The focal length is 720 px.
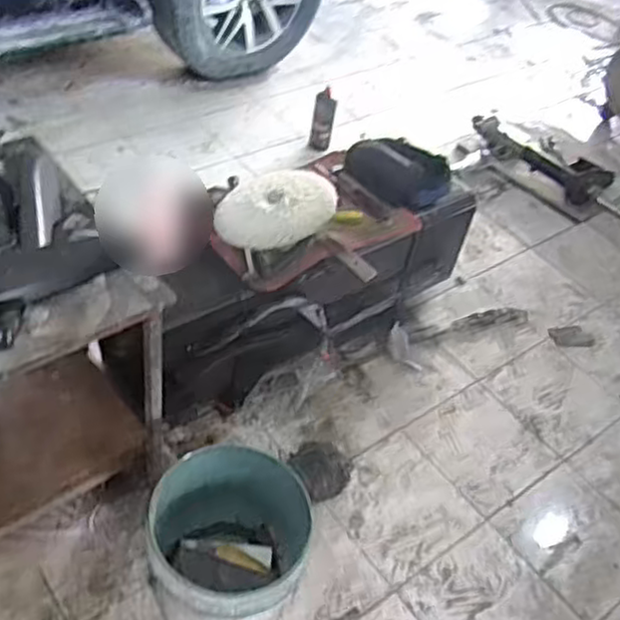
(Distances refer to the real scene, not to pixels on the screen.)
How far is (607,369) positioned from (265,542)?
1407mm

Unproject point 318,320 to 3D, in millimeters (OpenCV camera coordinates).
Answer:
(22, 27, 1915)

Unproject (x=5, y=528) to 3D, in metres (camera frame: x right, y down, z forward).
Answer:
(-0.666, 0.478, 1.567)

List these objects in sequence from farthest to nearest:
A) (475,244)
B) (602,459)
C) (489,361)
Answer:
(475,244), (489,361), (602,459)

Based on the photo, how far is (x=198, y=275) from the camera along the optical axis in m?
1.660

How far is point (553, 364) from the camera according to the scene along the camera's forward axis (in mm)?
2389

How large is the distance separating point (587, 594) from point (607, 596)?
0.151 ft

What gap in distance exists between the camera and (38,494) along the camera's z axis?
161.2cm

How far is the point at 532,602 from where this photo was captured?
1.711 metres

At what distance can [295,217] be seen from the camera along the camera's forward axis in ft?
4.964

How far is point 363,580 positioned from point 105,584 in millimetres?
568

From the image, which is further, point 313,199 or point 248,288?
point 248,288

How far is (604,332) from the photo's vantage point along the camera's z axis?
2617 mm

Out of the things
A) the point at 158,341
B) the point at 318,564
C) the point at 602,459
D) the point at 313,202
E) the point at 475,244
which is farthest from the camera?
the point at 475,244

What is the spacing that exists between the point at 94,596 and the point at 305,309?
2.731 ft

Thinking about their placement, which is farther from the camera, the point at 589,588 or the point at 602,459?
the point at 602,459

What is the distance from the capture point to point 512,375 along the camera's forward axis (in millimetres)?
2312

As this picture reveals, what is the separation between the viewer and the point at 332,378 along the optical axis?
2103mm

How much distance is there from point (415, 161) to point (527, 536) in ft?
3.499

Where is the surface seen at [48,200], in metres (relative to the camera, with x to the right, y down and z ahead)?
(-0.522, -0.218, 1.415)

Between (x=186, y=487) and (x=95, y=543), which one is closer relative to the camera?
(x=186, y=487)

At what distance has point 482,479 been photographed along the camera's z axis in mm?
1943

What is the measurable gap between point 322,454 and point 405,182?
84.0 centimetres
